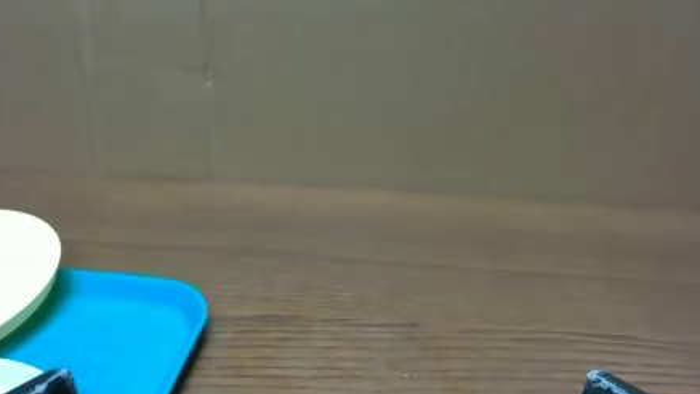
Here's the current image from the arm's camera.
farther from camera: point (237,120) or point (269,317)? When point (237,120) and point (269,317) are compared by camera distance, the farther is point (237,120).
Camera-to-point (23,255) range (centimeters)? From the viewpoint of this photo, point (23,255) is 41.2 centimeters away.
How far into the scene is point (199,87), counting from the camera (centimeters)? In this image, the depth of point (199,87) is roughly 58.9 centimeters.
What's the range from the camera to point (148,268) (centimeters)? The z-distance from the camera to point (148,268) is 44.6 centimeters.
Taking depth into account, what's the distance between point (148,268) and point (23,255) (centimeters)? The segment joining point (148,268) and point (23,255) has a length of 9.9 centimeters.
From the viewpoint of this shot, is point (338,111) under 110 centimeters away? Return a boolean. True
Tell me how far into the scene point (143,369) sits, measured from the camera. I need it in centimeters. Point (143,369) appears at a camera distance of 33.2 centimeters.
